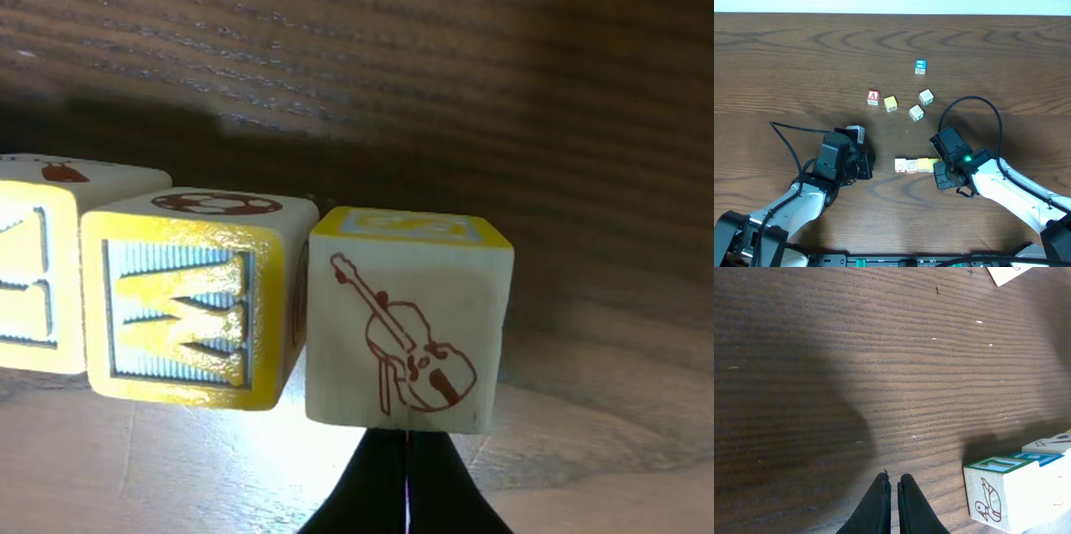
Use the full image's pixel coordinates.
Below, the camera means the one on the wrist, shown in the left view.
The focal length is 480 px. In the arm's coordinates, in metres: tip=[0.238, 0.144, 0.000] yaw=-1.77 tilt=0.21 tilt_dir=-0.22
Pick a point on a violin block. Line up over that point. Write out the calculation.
Violin block: at (409, 321)
Spot straight below the gripper: (396, 406)
Gap right in the picture: about 0.002 m
Gap up in the picture: about 0.031 m
Picture right, in the arm's axes = (cos(yaw), sin(yaw)) = (cos(-1.77), sin(-1.77)) = (-0.198, -0.980)
Picture up, in the arm's axes = (-sin(yaw), cos(yaw)) = (0.980, -0.198)
Move = gap right * picture right + gap up * picture up = 0.002 * (-0.198, -0.980) + 0.031 * (0.980, -0.198) = (0.030, -0.008) m
New position = tip + move = (0.238, 0.144) + (0.030, -0.008) = (0.268, 0.136) m
Length of the move = sqrt(0.030^2 + (-0.008)^2) = 0.031 m
Already lined up (within 0.02 m)? 0.031 >= 0.02, so no
